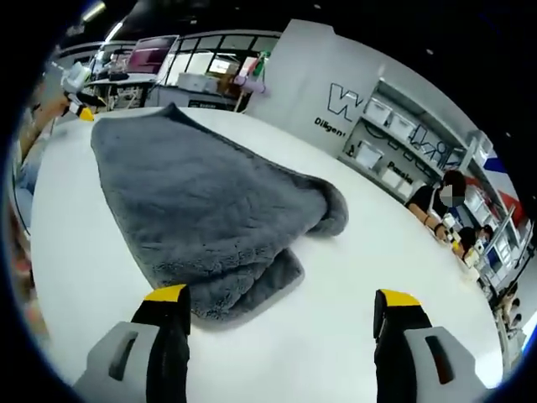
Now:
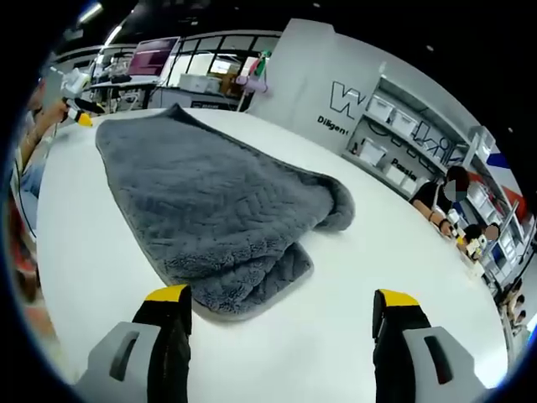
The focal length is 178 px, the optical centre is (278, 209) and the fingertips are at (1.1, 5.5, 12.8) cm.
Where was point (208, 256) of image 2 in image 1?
[195, 262]
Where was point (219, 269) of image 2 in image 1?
[207, 276]
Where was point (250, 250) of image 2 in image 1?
[238, 257]
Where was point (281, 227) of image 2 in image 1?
[271, 233]
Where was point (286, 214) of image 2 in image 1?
[277, 219]
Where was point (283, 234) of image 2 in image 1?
[272, 241]
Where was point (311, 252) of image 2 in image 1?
[303, 259]
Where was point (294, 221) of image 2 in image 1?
[285, 226]
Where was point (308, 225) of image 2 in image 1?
[299, 231]
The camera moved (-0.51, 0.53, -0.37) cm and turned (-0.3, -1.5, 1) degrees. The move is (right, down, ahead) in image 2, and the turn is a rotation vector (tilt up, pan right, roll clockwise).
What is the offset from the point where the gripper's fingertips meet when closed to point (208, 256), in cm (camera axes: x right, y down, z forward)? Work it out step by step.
Match in image 1: (195, 262)
Lens distortion: too large to triangulate
Depth ≈ 13.5 cm
Right of the camera ≈ -5.7 cm
Down from the camera ≈ 3.9 cm
Offset = (right, down, depth) - fingertips = (-5.7, 3.9, 13.5) - (1.1, 5.5, 12.8) = (-6.8, -1.6, 0.7) cm
Between the fingers? no
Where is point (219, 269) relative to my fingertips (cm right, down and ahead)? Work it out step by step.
Match in image 1: (207, 276)
Lens distortion: too large to triangulate
Depth ≈ 13.5 cm
Right of the camera ≈ -4.9 cm
Down from the camera ≈ 5.0 cm
Offset = (right, down, depth) - fingertips = (-4.9, 5.0, 13.5) - (1.1, 5.5, 12.8) = (-6.0, -0.5, 0.7) cm
Between the fingers? no
